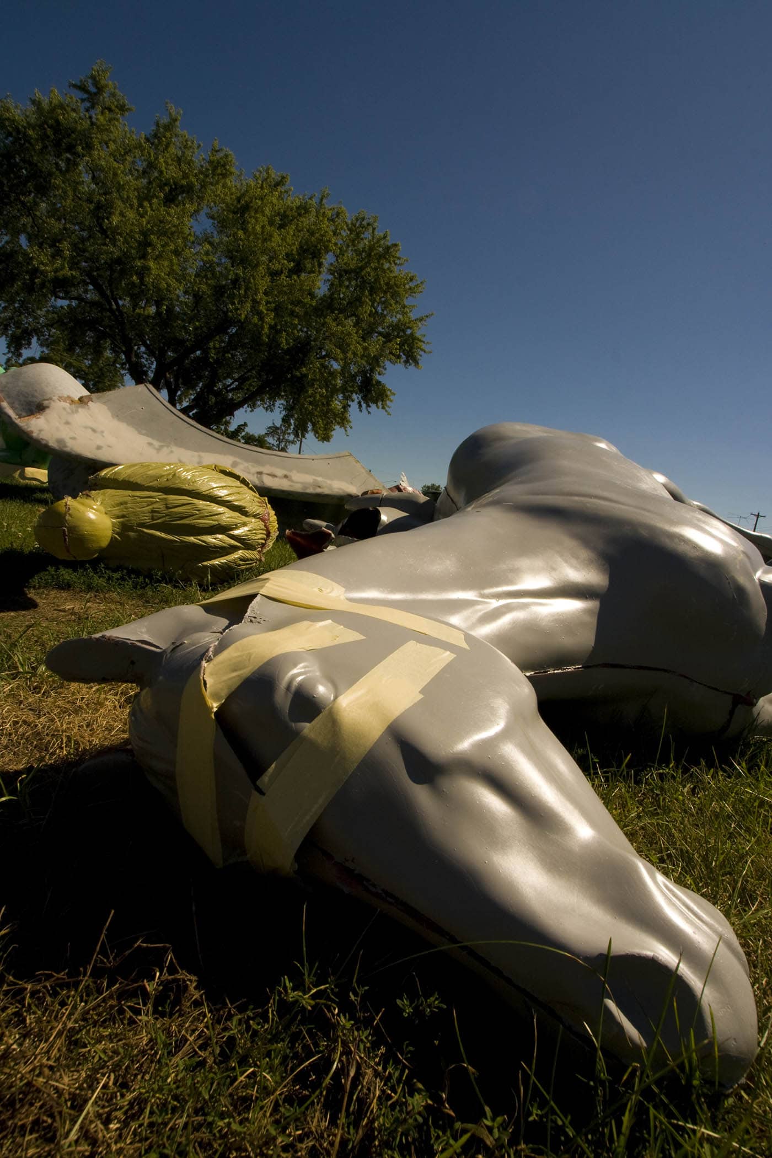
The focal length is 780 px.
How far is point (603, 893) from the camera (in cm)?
64.1
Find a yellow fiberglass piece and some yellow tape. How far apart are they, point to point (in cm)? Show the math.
Yellow fiberglass piece: at (177, 520), depth ≈ 238.0 cm
Yellow tape: at (334, 602), depth ≈ 84.4 cm
Gap across the image ≈ 61.4 cm
Depth gap = 238.0 - 84.4 = 153.6 cm
Distance = √(gap across the image² + depth gap²) = √(61.4² + 153.6²) = 165.4 cm
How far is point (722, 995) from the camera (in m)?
0.62
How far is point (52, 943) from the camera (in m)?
0.77
